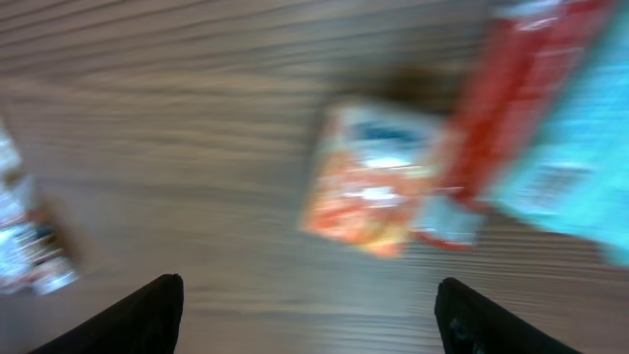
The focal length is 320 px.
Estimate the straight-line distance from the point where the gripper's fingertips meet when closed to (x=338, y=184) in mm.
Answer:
76

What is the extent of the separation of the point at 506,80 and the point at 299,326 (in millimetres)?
216

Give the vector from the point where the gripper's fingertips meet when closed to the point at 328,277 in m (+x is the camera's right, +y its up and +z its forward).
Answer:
(0.012, -0.035, 0.123)

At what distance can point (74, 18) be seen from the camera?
0.584 ft

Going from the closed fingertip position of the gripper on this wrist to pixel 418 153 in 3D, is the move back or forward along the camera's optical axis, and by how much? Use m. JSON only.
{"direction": "forward", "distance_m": 0.052}

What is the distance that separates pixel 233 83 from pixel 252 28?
0.030 metres

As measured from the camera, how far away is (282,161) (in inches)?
7.36

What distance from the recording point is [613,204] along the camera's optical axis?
13.4cm

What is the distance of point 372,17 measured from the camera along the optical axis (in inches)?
5.62

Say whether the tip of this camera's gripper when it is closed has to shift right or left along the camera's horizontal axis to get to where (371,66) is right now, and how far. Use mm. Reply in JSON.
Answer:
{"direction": "right", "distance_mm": 29}

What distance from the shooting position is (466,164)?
146mm

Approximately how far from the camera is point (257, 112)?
0.177 meters

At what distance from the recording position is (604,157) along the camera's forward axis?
126mm

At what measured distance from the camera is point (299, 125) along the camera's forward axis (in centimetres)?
17.4

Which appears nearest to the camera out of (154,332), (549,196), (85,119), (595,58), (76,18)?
(154,332)

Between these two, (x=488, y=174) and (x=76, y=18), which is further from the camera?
(x=76, y=18)

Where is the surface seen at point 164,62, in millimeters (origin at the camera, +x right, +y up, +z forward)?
(-82, 63, 177)

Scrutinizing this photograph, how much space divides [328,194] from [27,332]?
1.418 feet

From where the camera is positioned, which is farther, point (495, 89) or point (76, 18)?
point (76, 18)

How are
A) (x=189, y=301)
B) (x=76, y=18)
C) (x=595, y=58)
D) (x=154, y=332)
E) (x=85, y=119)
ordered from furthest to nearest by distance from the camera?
(x=189, y=301)
(x=85, y=119)
(x=76, y=18)
(x=595, y=58)
(x=154, y=332)

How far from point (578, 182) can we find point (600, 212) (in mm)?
18

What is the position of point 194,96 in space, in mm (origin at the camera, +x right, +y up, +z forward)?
(-67, 45, 182)

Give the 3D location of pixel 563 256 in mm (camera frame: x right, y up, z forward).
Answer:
(136, -44, 171)

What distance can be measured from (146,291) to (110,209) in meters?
0.198

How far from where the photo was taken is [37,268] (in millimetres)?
260

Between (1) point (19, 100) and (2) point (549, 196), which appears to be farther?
(1) point (19, 100)

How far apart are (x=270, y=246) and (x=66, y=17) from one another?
18.1 centimetres
